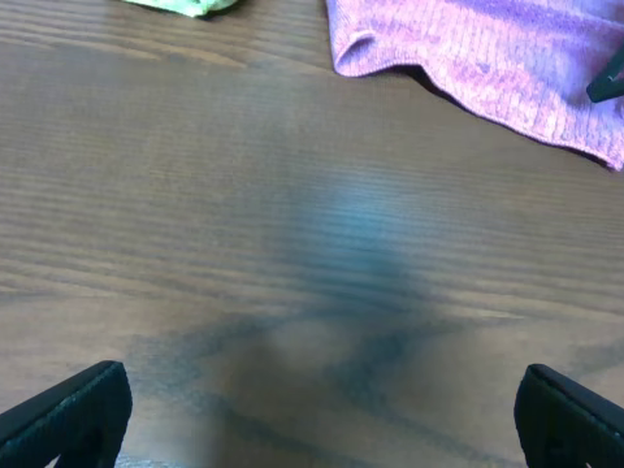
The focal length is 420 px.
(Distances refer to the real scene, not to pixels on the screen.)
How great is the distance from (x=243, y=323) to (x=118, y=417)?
0.421ft

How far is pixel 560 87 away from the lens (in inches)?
12.48

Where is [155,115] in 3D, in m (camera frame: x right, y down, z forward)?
(-0.105, -0.080, 0.283)

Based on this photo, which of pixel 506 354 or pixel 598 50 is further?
pixel 598 50

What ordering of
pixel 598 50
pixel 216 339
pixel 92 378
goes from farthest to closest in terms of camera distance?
pixel 598 50 → pixel 216 339 → pixel 92 378

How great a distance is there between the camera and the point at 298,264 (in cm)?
23.9

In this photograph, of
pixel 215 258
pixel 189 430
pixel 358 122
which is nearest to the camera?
pixel 189 430

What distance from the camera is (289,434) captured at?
197 millimetres

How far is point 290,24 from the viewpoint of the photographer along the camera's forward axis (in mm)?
339

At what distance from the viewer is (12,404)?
19.4 centimetres

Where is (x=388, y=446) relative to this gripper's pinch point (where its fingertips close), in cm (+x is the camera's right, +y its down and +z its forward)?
(3.5, 6.7, 10.3)

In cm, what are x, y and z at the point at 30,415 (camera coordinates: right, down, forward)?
(-4.5, 2.9, 6.8)

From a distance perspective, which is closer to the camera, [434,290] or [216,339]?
[216,339]

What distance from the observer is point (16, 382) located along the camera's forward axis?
19.9 centimetres

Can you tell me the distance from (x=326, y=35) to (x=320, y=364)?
25.6cm

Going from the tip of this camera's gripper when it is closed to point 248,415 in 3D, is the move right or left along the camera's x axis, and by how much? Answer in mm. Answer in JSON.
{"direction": "left", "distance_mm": 30}

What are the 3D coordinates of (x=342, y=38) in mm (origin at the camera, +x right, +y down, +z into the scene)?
(23, -150, 322)

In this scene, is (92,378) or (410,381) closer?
(92,378)

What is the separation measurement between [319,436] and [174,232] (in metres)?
0.134

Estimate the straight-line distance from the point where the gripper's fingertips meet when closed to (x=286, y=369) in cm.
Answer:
12.2

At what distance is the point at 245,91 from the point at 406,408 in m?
0.229

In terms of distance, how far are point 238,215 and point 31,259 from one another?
0.370 feet

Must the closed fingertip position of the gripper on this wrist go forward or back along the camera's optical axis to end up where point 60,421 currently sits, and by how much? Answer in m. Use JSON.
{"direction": "back", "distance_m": 0.023}

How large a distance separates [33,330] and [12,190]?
9.0cm

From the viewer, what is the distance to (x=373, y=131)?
29.2 centimetres

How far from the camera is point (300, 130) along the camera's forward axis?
0.940 feet

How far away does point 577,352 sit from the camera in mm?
227
